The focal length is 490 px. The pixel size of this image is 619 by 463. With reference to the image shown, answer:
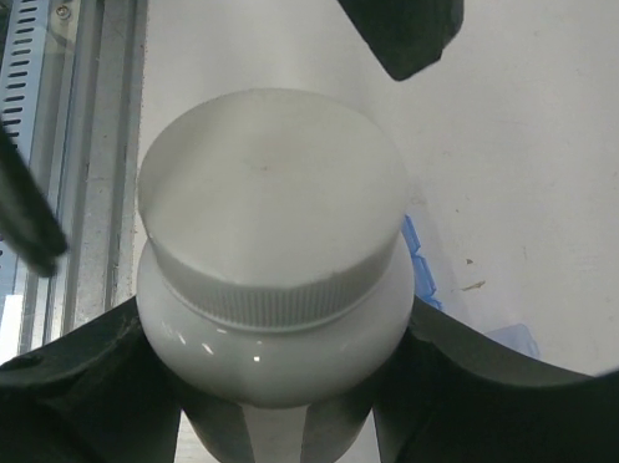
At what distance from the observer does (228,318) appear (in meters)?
0.076

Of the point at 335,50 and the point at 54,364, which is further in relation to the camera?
the point at 335,50

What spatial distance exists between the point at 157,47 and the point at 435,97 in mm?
224

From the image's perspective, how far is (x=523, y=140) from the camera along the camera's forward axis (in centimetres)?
34.6

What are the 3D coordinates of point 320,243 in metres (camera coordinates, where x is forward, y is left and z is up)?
(0.072, -0.002, -0.002)

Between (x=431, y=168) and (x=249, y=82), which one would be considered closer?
(x=431, y=168)

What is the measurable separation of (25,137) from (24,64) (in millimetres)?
71

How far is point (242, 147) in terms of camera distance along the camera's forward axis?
8.1cm

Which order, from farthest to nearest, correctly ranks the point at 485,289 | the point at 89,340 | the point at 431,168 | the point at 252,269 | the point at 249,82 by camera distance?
the point at 249,82 → the point at 431,168 → the point at 485,289 → the point at 89,340 → the point at 252,269

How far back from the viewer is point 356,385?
0.091m

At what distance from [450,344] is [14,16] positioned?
0.475m

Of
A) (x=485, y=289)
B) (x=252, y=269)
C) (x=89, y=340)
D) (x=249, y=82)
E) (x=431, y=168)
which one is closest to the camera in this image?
(x=252, y=269)

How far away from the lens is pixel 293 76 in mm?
370

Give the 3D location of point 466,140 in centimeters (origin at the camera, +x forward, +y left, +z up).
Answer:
(34.9, -11.1, 6.5)

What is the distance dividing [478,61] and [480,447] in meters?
0.350

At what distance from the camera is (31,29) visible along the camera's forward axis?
1.320 feet

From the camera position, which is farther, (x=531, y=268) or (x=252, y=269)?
(x=531, y=268)

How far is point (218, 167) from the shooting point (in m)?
0.079

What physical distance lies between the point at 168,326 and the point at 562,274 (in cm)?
30.1

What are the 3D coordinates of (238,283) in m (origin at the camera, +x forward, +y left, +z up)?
(0.069, 0.010, -0.007)

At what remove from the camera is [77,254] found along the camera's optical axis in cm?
34.5

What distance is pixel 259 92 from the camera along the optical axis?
88 mm

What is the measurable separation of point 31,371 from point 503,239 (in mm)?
307
